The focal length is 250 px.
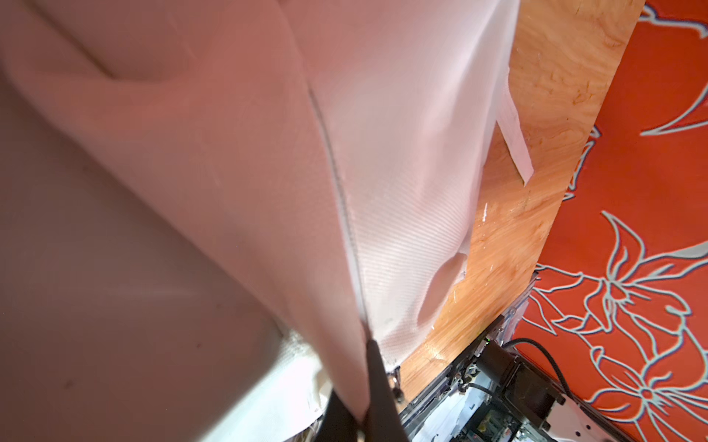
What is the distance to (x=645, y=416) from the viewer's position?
587 mm

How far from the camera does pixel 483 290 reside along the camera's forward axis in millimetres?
427

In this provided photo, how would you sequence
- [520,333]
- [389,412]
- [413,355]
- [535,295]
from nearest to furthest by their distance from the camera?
[389,412]
[413,355]
[535,295]
[520,333]

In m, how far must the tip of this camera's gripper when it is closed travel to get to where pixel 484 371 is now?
0.546

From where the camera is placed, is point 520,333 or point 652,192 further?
point 520,333

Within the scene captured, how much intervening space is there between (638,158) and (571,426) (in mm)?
501

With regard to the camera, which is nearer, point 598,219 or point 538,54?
point 538,54

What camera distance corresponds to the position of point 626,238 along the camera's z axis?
0.551m

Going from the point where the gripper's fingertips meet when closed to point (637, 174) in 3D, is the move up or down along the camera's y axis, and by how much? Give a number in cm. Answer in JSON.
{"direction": "up", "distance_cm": 12.4}

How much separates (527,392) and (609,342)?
1.209ft

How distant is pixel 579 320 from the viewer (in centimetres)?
65.3

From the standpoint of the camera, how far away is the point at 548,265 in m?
0.683

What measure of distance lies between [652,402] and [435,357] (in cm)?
61.5

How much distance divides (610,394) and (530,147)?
728mm

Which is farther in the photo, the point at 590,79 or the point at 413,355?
the point at 590,79

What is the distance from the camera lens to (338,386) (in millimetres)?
70

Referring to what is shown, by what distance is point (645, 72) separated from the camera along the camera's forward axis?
1.578 ft

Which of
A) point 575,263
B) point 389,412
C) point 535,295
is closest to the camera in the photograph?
point 389,412

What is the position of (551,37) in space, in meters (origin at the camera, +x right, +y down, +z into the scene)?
(0.201, -0.171, 0.259)

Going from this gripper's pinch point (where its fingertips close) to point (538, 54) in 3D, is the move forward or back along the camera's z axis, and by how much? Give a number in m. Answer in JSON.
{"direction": "forward", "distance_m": 0.160}

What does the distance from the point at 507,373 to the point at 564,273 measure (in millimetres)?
350

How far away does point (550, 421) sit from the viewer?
40.1cm

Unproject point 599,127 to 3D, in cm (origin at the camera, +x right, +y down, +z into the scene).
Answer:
(53.0, -17.4, 54.7)

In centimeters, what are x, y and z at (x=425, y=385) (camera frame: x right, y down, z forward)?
(10.9, 27.0, 41.4)

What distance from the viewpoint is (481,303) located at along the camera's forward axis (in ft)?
1.462

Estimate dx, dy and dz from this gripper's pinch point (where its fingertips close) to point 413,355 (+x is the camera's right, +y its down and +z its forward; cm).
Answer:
(7.4, 13.0, 24.1)

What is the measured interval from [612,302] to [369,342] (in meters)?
0.797
